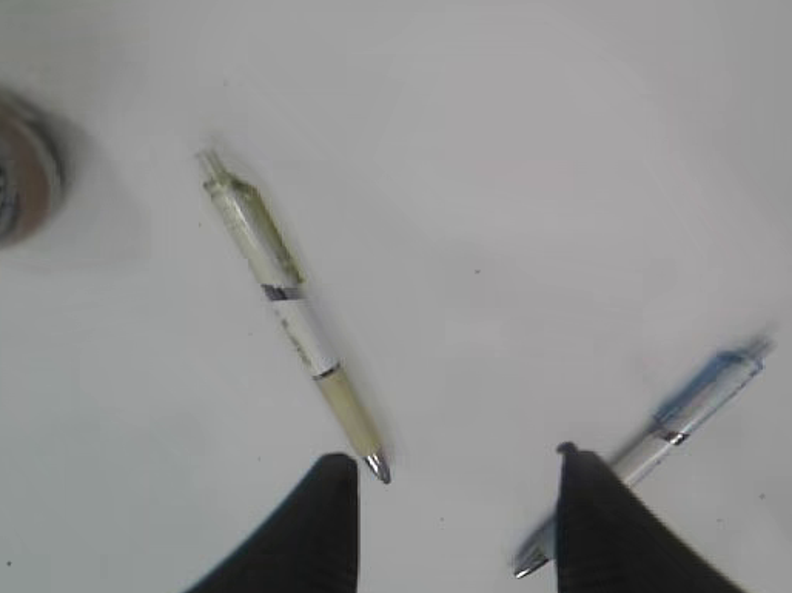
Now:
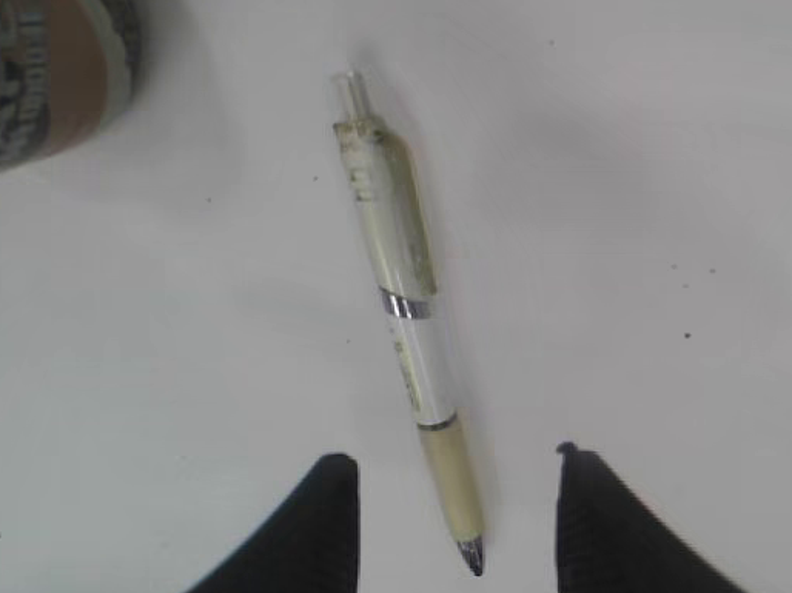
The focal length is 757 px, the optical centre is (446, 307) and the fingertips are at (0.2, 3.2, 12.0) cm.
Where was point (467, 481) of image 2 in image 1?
[359, 409]
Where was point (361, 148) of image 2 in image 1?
[224, 194]
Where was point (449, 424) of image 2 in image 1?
[334, 371]
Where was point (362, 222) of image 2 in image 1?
[237, 243]
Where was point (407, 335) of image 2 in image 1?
[289, 314]
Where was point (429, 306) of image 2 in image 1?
[300, 290]
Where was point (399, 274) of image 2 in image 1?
[272, 272]
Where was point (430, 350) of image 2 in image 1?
[309, 322]
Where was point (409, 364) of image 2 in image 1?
[295, 334]
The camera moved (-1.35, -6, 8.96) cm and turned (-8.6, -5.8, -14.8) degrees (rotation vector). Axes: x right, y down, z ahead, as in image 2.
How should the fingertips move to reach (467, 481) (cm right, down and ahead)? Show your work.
Match in image 1: (359, 409)
Lens distortion: small
Corrected for the turn = (359, 409) rotated by (8.6, 5.8, 14.8) degrees = (427, 280)
Shift in y = 280 - 481 = -201 px
Pixels from centre = 280 - 307 = -27 px
Depth = (focal length · move down - pixels from centre · move ahead) / shift = (757 · (-6) - (-27) · 8.96) / (-201) = (-4542 - (-241.92)) / (-201) = -4300.08 / (-201) = 21.4 cm
Right of the camera = (x - centre x) · depth / focal length = (467 - 446) · 21.4 / 757 = 0.6 cm
Down from the camera = (y - centre y) · depth / focal length = (481 - 307) · 21.4 / 757 = 4.9 cm
From the fingertips = (right, down, depth) - fingertips = (0.6, 4.9, 21.4) - (0.2, 3.2, 12.0) = (0.4, 1.7, 9.4) cm
Between the fingers? no
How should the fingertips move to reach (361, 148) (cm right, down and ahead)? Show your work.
Match in image 1: (224, 194)
Lens distortion: small
Corrected for the turn = (224, 194) rotated by (8.6, 5.8, 14.8) degrees = (349, 34)
Shift in y = 34 - 148 = -114 px
Pixels from centre = 34 - 307 = -273 px
Depth = (focal length · move down - pixels from centre · move ahead) / shift = (757 · (-6) - (-273) · 8.96) / (-114) = (-4542 - (-2446.08)) / (-114) = -2095.92 / (-114) = 18.4 cm
Right of the camera = (x - centre x) · depth / focal length = (361 - 446) · 18.4 / 757 = -2.1 cm
Down from the camera = (y - centre y) · depth / focal length = (148 - 307) · 18.4 / 757 = -3.9 cm
From the fingertips = (right, down, depth) - fingertips = (-2.1, -3.9, 18.4) - (0.2, 3.2, 12.0) = (-2.3, -7.1, 6.4) cm
Between the fingers? no
